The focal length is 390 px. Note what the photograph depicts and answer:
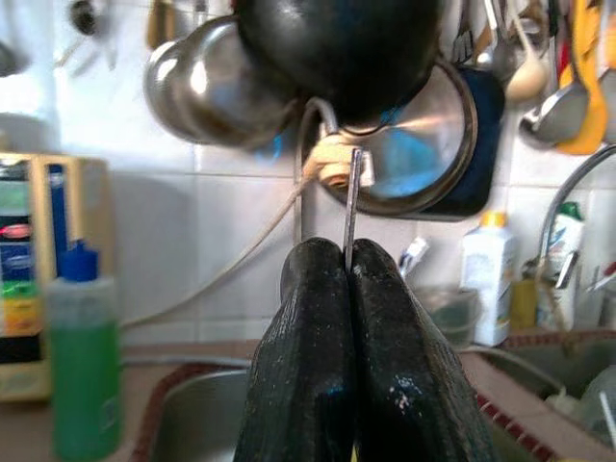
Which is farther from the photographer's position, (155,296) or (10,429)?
(155,296)

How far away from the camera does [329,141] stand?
1.475ft

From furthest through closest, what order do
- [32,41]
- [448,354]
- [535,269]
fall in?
[535,269] → [32,41] → [448,354]

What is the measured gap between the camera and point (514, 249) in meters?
0.652

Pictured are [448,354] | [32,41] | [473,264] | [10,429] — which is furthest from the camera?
[473,264]

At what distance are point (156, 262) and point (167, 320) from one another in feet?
0.312

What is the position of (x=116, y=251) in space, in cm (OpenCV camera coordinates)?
(-29.2, 3.5, 58.0)

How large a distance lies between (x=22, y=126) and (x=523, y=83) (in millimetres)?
758

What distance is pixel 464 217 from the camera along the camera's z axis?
68.8 centimetres

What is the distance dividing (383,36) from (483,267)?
16.18 inches

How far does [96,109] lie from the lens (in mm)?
552

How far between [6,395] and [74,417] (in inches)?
4.81

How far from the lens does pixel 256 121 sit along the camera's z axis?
49.9 cm

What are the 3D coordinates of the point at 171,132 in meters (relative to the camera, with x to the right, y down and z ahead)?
(-0.209, -0.144, 0.578)

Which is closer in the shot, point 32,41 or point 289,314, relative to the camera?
point 289,314

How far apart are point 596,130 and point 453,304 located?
0.427 meters

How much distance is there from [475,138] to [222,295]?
480 mm

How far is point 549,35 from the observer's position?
64.3 cm

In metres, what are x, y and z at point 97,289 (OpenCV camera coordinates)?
(-0.195, 0.056, 0.352)

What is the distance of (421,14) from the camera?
445 mm

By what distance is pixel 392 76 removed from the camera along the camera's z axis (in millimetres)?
485

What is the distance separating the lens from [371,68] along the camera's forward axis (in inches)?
18.18

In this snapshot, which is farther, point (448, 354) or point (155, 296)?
point (155, 296)
